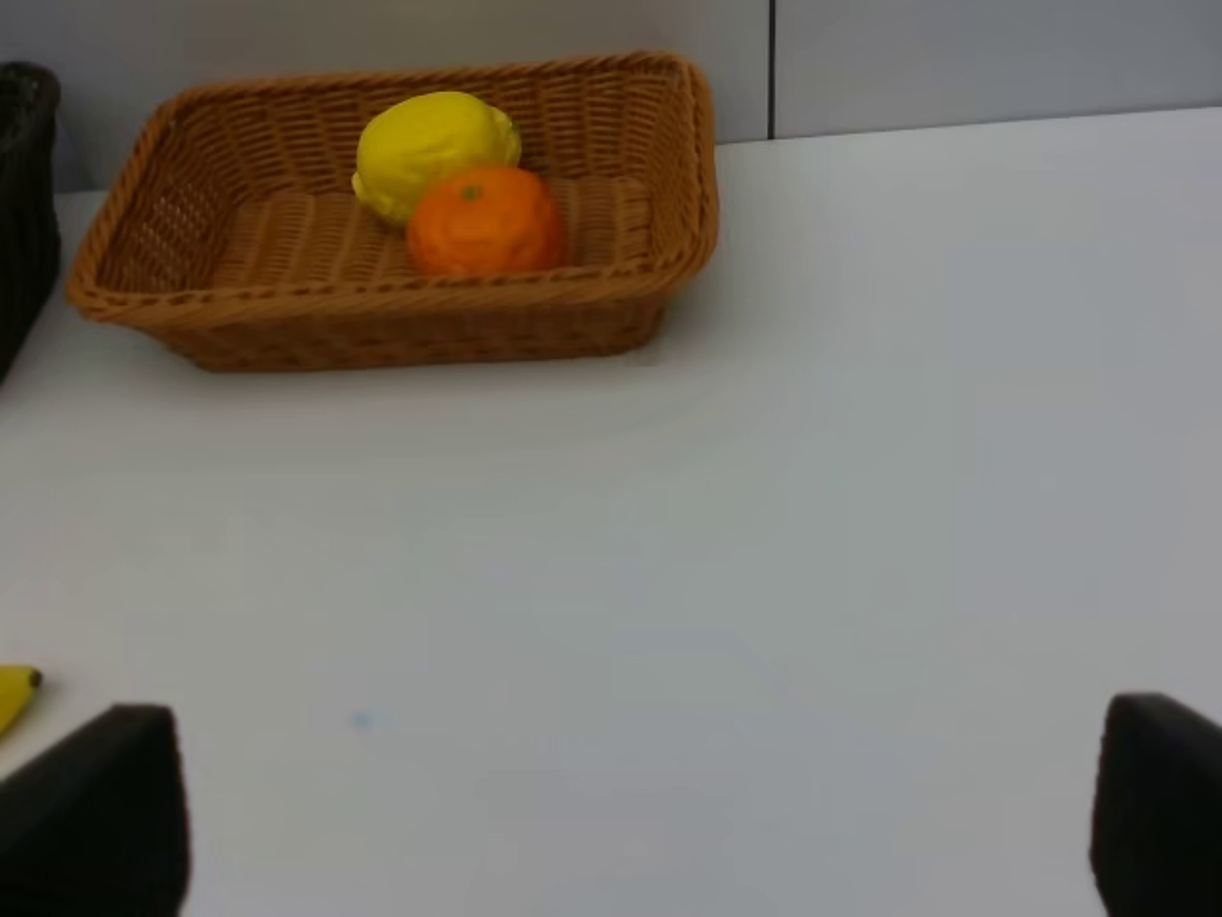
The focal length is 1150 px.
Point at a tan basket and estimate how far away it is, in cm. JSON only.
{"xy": [231, 247], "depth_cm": 63.4}
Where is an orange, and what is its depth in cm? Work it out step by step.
Position in the image: (485, 220)
Edges: (411, 220), (560, 220)
Size in pixels = 560 - 411 = 149 px
Actual size ~ 7.0 cm
Depth = focal length * actual size / size in pixels = 1150 * 7.0 / 149 = 54.0 cm
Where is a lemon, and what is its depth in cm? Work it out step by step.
Position in the image: (440, 134)
Edges: (353, 188), (500, 111)
Size in pixels = sqrt((500 - 353)**2 + (188 - 111)**2) = 166 px
Actual size ~ 8.5 cm
Depth = focal length * actual size / size in pixels = 1150 * 8.5 / 166 = 58.9 cm
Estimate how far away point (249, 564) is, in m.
0.498
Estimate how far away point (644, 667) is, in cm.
44.1
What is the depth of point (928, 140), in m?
0.660
